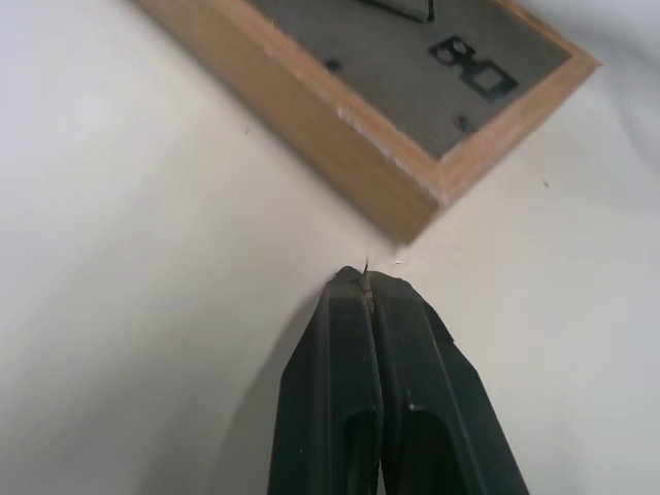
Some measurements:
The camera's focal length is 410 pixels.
distance camera to the spot at pixel (x=405, y=196) (cm): 9.9
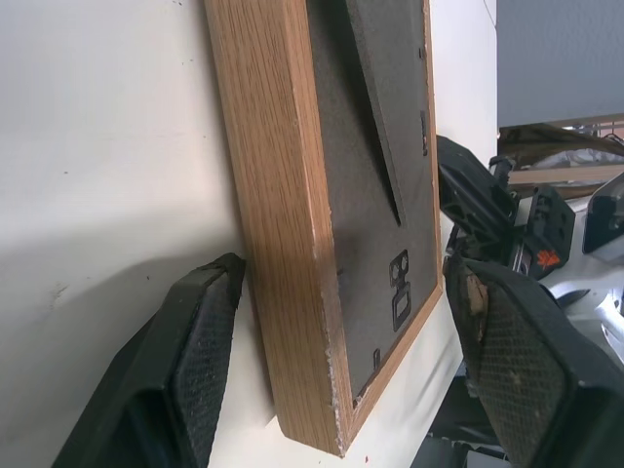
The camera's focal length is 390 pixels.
distance camera to the spot at pixel (x=272, y=201) (cm): 9.1
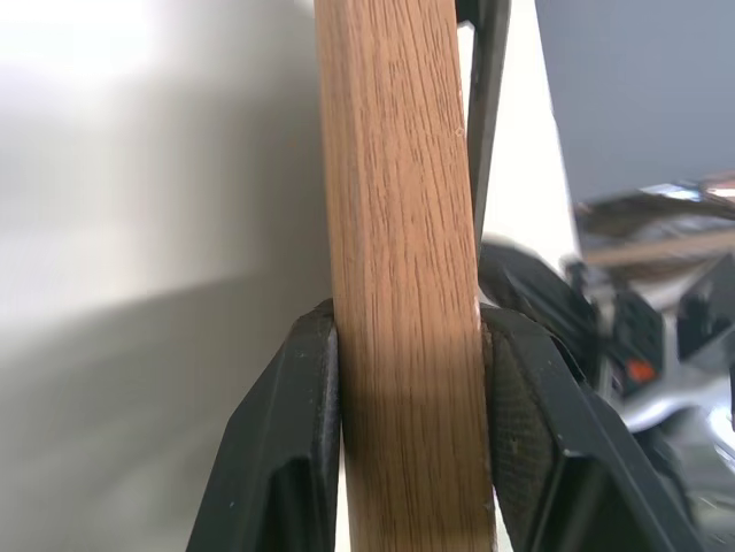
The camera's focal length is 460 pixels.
distance camera to the spot at pixel (x=314, y=523) (cm): 6.2
